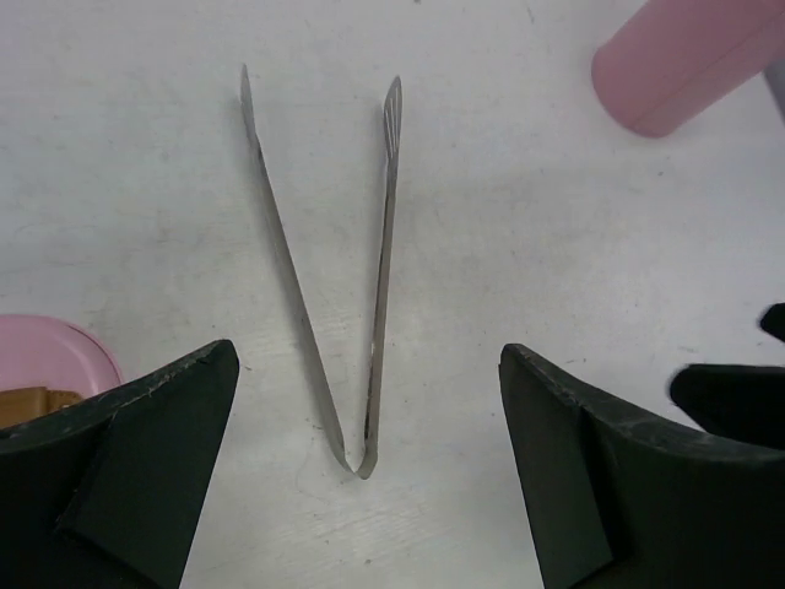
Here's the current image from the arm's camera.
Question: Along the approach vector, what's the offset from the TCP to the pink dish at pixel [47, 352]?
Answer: 5.6cm

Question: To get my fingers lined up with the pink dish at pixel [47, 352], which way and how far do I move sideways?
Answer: 17.5cm left

